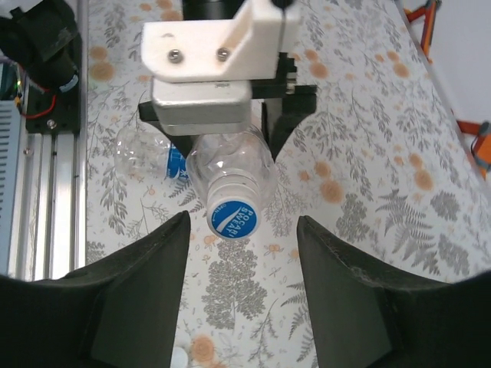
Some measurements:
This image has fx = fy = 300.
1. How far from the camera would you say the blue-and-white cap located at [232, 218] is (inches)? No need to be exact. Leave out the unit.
6
